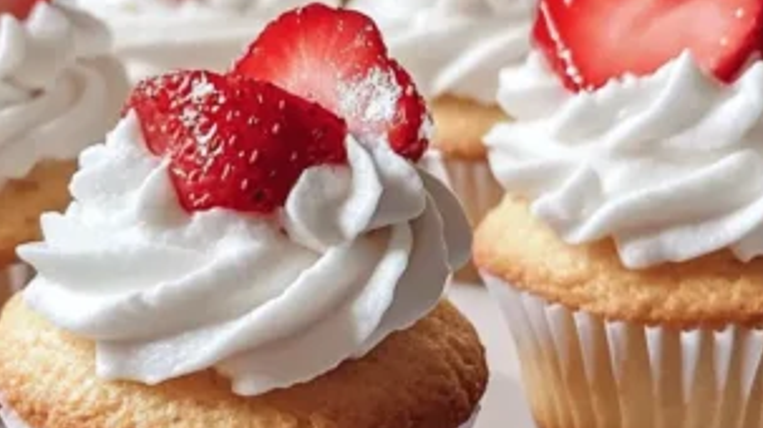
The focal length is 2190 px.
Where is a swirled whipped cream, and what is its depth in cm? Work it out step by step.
Location: (243, 265)
Endpoints: (31, 285), (464, 255)
Span in the image = √((464 - 31)² + (285 - 255)²) = 434 px
Physical span ≈ 5.9 cm
Depth = focal length · physical span / span in the image = 2190 · 5.9 / 434 = 29.8 cm
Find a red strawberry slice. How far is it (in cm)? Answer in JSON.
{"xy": [658, 11], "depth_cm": 35.2}
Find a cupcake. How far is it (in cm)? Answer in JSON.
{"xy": [248, 348], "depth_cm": 29.3}
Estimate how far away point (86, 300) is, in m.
0.301
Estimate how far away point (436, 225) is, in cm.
31.0
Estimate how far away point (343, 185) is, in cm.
30.4
